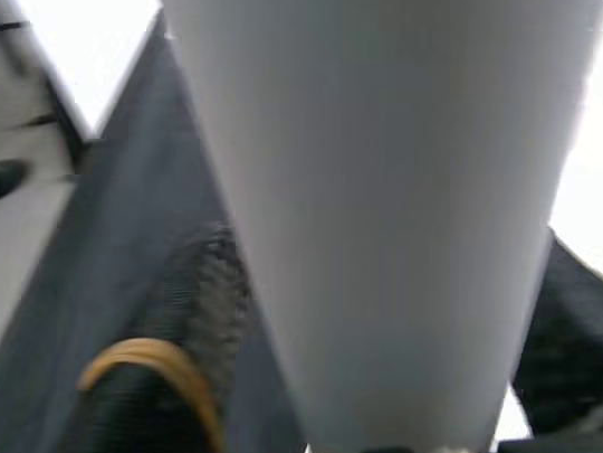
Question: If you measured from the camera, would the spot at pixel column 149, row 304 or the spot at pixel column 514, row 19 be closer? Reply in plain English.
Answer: Looking at the spot at pixel column 149, row 304 and the spot at pixel column 514, row 19, the camera sits closer to the spot at pixel column 514, row 19.

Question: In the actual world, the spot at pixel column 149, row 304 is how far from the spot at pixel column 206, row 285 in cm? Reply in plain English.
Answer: The Euclidean distance from the spot at pixel column 149, row 304 to the spot at pixel column 206, row 285 measures 0.9 centimeters.

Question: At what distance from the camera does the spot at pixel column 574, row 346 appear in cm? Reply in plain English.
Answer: The depth at the spot at pixel column 574, row 346 is 6.1 centimeters.

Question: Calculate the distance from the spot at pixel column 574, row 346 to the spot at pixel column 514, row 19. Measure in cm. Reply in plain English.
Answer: The distance separating the spot at pixel column 574, row 346 and the spot at pixel column 514, row 19 is roughly 4.5 centimeters.

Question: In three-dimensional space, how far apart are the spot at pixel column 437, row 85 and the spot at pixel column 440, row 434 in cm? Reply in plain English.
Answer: distance from the spot at pixel column 437, row 85 to the spot at pixel column 440, row 434 is roughly 5.1 centimeters

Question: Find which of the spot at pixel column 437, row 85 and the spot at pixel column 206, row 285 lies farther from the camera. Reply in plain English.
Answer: Comparing the spot at pixel column 437, row 85 with the spot at pixel column 206, row 285, the object at greater depth is the spot at pixel column 206, row 285.

